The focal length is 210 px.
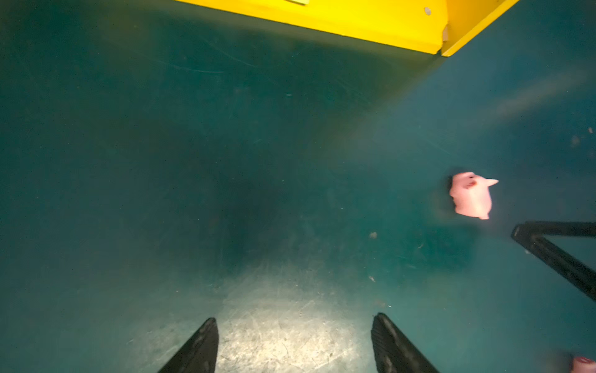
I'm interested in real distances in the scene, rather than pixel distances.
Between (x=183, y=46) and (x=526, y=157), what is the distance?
1.366 feet

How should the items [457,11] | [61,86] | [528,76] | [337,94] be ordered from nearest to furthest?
[61,86] < [337,94] < [457,11] < [528,76]

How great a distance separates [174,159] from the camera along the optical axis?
0.535ft

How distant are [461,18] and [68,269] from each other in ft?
1.35

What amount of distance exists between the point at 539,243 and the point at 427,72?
19.7cm

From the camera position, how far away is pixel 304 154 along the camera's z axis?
0.631 ft

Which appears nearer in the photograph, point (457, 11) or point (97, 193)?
point (97, 193)

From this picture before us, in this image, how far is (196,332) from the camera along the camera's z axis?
157 mm

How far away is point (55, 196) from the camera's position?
142mm

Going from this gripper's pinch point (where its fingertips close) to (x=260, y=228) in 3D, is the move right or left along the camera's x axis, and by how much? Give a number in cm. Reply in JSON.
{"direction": "left", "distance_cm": 2.7}

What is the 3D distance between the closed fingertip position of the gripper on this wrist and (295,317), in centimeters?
9.2

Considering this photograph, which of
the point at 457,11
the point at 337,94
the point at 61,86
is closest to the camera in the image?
the point at 61,86

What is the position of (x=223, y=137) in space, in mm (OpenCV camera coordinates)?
(-58, -52, 174)

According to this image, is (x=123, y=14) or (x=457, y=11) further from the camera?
(x=457, y=11)

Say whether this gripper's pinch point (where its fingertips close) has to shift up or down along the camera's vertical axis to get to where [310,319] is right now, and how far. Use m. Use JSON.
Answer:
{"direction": "down", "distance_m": 0.041}

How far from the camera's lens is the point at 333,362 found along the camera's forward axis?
18.4 cm

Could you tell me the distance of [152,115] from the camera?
16.1 centimetres

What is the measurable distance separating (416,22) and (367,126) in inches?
4.86

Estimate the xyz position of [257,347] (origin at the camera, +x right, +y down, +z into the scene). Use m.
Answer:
(-0.029, 0.107, 0.168)

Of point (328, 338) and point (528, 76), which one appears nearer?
point (328, 338)

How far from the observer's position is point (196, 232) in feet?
0.53

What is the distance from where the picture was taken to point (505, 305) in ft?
0.80

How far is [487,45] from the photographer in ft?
0.90

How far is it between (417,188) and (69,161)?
29.9 centimetres

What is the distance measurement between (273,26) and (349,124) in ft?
0.36

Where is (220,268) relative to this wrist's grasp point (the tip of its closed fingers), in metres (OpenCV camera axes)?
(-0.057, -0.004, 0.071)

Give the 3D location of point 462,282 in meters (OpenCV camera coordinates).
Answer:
(0.187, 0.079, 0.230)
